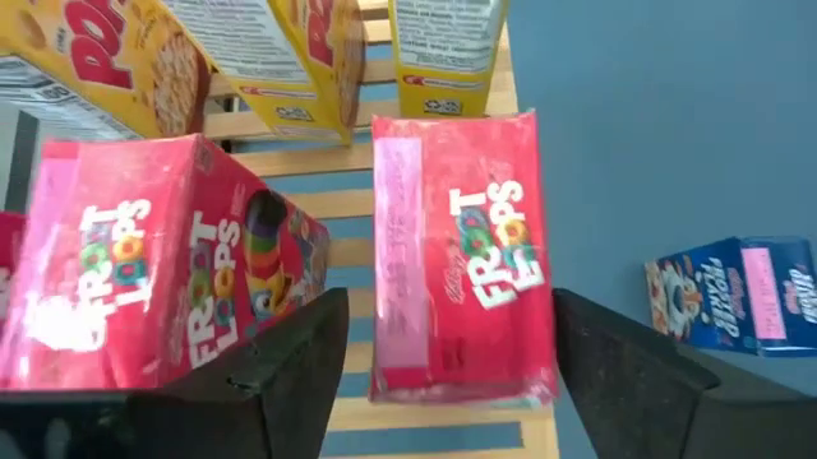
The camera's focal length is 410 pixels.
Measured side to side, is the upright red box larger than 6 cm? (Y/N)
N
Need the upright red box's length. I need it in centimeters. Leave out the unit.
6.6
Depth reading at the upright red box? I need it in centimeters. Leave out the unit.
9.4
